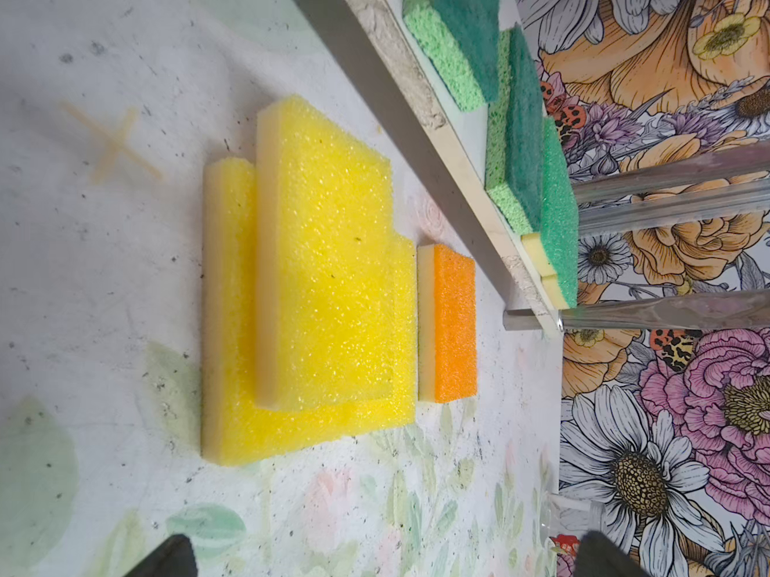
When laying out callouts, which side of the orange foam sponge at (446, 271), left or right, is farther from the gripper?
right

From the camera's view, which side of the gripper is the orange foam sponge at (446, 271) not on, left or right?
left

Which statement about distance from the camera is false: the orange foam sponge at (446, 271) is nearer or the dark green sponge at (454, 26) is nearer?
the orange foam sponge is nearer

